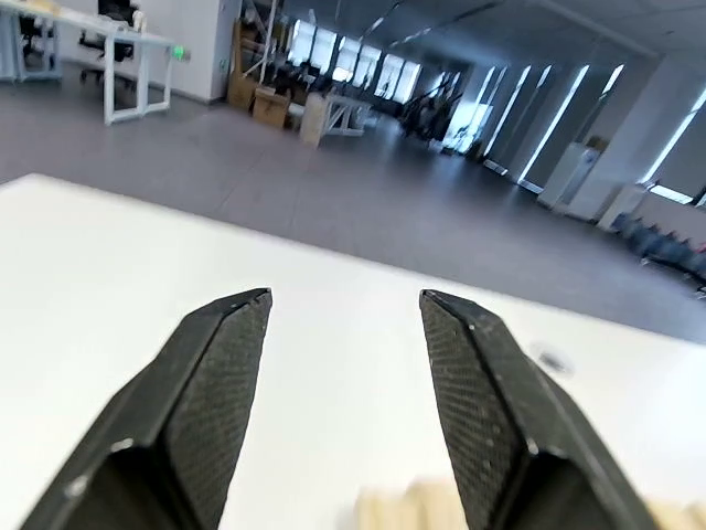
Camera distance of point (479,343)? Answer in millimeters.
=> About 65mm.
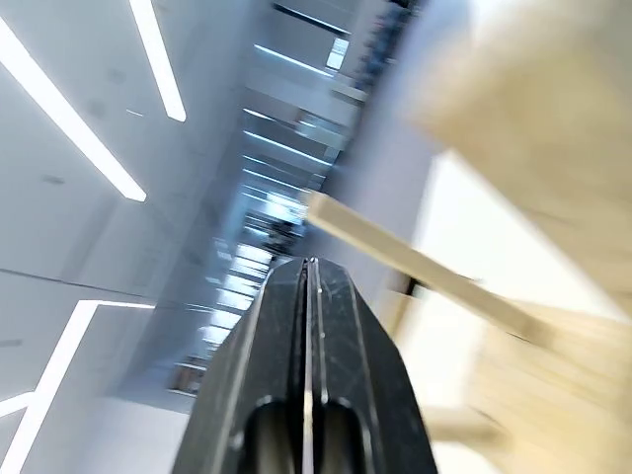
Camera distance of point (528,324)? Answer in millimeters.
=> About 244mm.
